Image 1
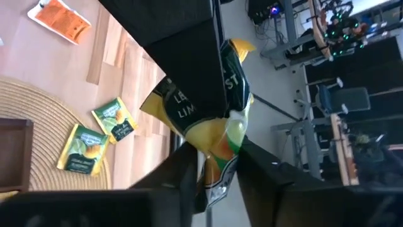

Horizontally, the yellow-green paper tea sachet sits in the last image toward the left.
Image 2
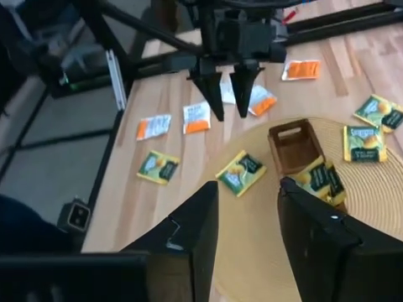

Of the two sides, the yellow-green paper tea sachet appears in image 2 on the right.
